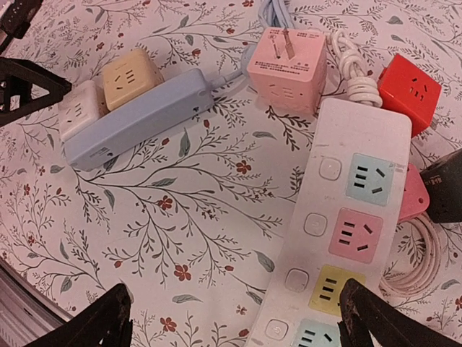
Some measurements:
Question: Is the horizontal gap from the red cube at (x=408, y=87) to the right edge bigger than half the image width?
Answer: no

Question: Turned upside down, would this picture show the pink cube adapter at (x=284, y=61) on the gripper's right?
Answer: no

Question: If I crop a thin strip at a time from the right side, which of the red cube at (x=408, y=87) or the pink cube adapter at (x=284, y=61) stays in the picture longer?
Answer: the pink cube adapter

